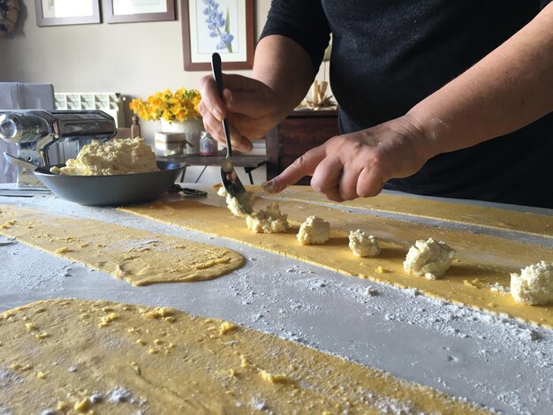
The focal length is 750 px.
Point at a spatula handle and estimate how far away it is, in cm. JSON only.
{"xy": [220, 90], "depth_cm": 92.9}
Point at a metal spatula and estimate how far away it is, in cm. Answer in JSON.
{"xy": [227, 164], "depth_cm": 90.3}
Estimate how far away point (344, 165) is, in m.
0.782
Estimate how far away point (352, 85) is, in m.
1.113
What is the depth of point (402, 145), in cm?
76.6
